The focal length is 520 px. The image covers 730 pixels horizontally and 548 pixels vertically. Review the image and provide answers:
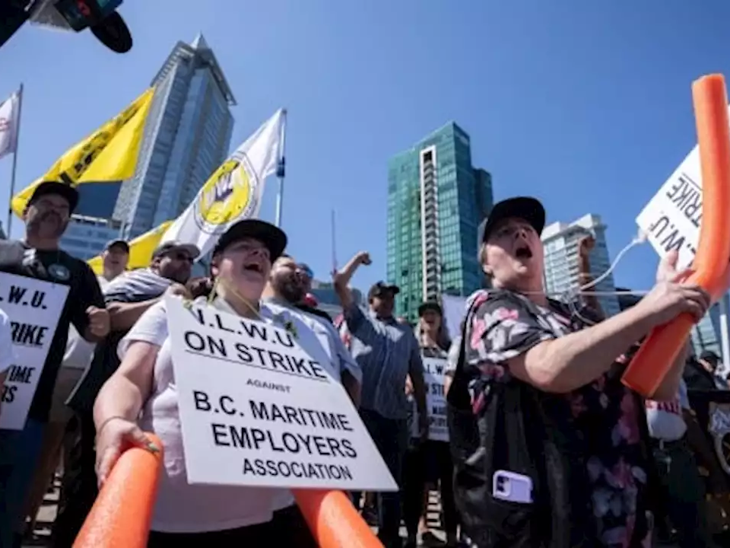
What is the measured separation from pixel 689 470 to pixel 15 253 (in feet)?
15.9

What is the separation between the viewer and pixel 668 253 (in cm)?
172

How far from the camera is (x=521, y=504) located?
1.47 meters

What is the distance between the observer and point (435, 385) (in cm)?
563

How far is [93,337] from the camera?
297 centimetres

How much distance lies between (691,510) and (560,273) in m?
1.89

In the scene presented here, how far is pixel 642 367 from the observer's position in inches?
54.5

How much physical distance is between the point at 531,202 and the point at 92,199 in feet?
248

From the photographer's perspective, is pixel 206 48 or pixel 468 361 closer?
pixel 468 361

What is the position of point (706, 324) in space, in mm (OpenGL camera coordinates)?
(20266, -3009, -31294)

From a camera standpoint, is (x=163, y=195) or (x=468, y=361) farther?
(x=163, y=195)

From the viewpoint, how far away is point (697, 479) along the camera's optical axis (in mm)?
3883

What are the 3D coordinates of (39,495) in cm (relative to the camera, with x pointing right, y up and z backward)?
(-227, -154, -356)

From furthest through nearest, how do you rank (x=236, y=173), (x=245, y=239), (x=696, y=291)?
(x=236, y=173)
(x=245, y=239)
(x=696, y=291)

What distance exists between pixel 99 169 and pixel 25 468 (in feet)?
14.6

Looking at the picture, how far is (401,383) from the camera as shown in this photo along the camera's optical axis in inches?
177

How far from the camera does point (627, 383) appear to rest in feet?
4.61

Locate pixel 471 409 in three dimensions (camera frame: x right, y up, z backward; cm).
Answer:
(35, -45, -174)

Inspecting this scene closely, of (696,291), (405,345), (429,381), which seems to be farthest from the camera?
(429,381)

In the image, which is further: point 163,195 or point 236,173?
point 163,195

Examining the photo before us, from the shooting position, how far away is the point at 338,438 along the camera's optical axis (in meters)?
1.40

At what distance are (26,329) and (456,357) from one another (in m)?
2.42

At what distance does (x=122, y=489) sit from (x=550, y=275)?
144 inches
